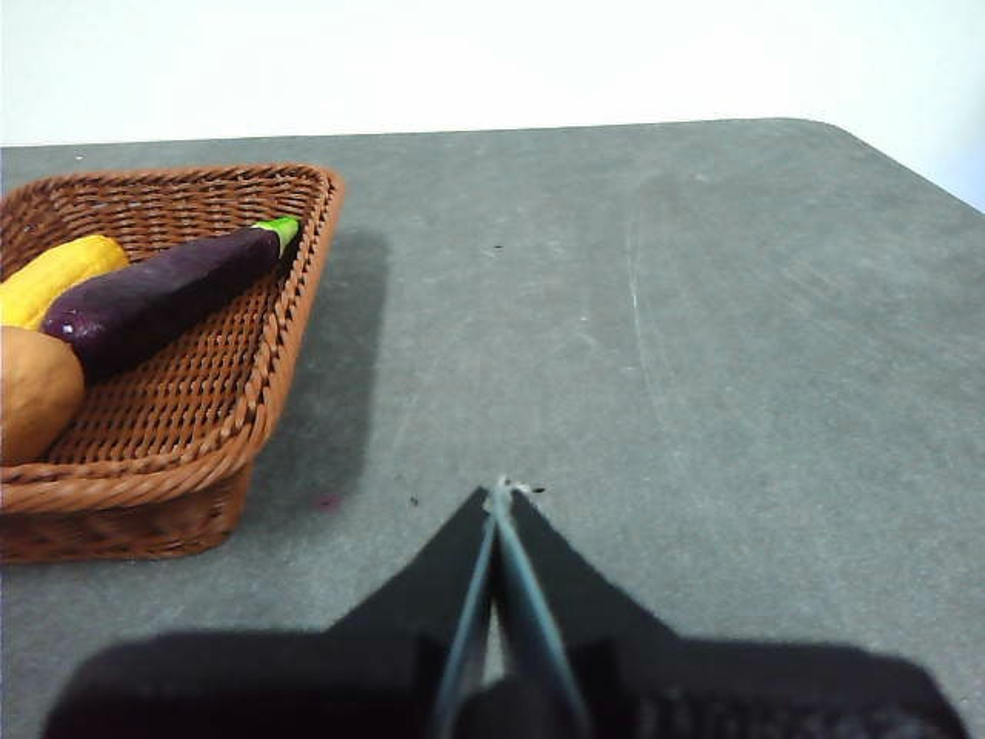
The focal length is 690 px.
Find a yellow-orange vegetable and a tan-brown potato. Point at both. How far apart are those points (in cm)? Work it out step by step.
Yellow-orange vegetable: at (54, 277), depth ≈ 34.4 cm
Tan-brown potato: at (31, 393), depth ≈ 26.0 cm
Difference across the image ≈ 7.0 cm
Depth difference = 34.4 − 26.0 = 8.4 cm
Distance = √(difference across the image² + depth difference²) = √(7.0² + 8.4²) = 10.9 cm
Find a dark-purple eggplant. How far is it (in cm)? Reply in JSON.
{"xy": [162, 300], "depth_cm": 33.7}
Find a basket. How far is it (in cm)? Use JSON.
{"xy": [233, 417], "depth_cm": 23.4}
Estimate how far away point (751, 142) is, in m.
0.672
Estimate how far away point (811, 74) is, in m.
0.713
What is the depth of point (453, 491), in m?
0.295
